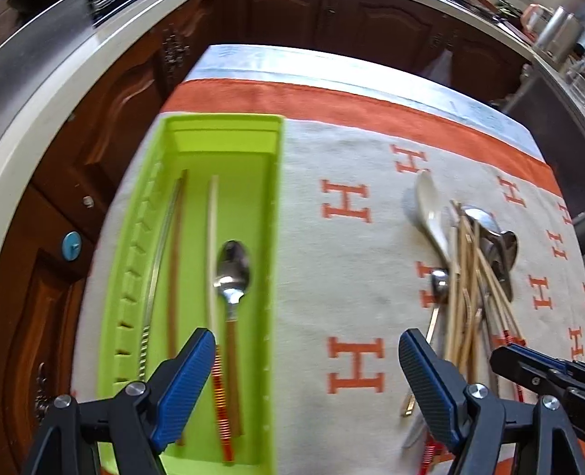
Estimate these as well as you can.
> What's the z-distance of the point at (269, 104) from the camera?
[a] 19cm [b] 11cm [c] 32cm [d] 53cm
[c] 32cm
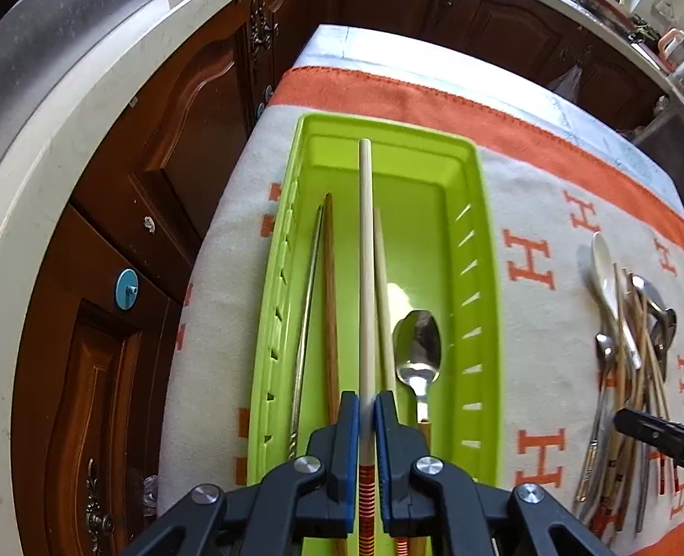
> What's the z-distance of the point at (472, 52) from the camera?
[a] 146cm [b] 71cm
[b] 71cm
